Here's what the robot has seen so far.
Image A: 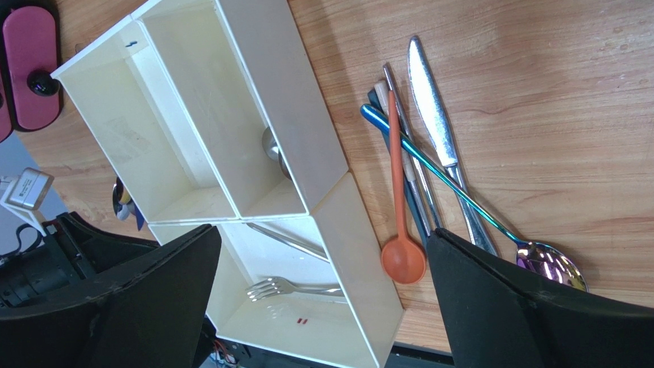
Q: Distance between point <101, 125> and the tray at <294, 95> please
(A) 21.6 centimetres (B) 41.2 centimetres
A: (A) 21.6 centimetres
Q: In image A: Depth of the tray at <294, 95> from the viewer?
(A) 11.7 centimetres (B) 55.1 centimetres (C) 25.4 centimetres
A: (C) 25.4 centimetres
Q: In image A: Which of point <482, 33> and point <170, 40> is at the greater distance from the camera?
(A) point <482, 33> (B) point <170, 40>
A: (B) point <170, 40>
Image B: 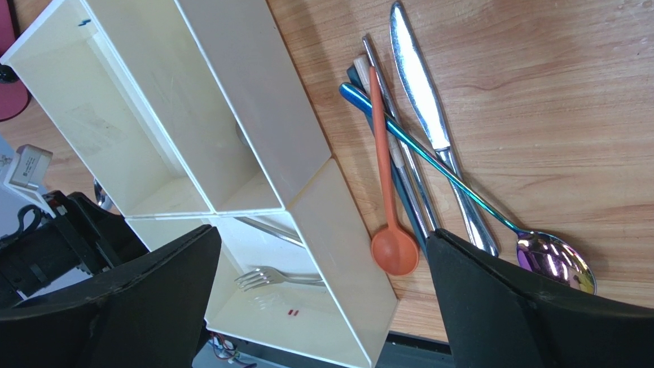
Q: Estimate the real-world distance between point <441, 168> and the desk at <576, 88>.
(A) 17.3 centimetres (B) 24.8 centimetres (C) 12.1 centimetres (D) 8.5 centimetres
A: (D) 8.5 centimetres
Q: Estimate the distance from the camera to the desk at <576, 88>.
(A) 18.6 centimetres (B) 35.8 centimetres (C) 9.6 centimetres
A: (A) 18.6 centimetres
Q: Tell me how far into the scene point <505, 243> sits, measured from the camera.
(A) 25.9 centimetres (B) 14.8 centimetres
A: (A) 25.9 centimetres
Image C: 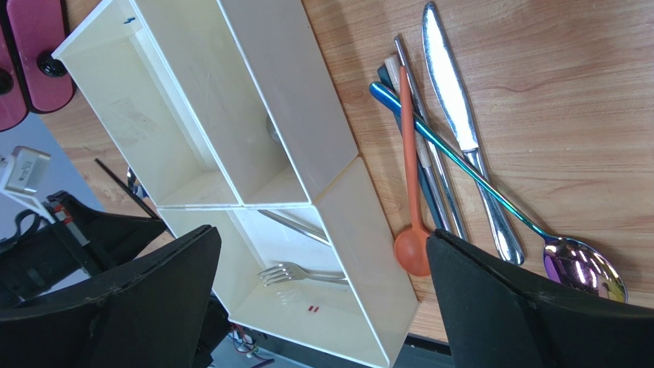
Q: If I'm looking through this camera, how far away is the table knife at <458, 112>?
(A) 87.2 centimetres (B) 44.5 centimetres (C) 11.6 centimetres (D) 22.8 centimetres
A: (D) 22.8 centimetres
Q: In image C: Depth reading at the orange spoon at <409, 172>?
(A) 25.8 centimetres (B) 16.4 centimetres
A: (A) 25.8 centimetres
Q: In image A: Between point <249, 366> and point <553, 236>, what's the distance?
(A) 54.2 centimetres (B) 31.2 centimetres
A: (A) 54.2 centimetres
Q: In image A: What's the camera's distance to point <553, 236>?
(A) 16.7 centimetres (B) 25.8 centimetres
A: (B) 25.8 centimetres
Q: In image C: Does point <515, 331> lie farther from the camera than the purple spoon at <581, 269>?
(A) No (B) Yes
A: (A) No
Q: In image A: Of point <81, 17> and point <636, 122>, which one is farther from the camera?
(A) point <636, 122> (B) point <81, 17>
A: (B) point <81, 17>
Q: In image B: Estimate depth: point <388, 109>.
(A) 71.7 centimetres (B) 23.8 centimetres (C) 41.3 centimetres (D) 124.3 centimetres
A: (B) 23.8 centimetres
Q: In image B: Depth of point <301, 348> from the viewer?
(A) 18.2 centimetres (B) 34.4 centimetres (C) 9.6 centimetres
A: (B) 34.4 centimetres
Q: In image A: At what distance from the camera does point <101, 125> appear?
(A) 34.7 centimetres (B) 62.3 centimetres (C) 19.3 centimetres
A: (A) 34.7 centimetres
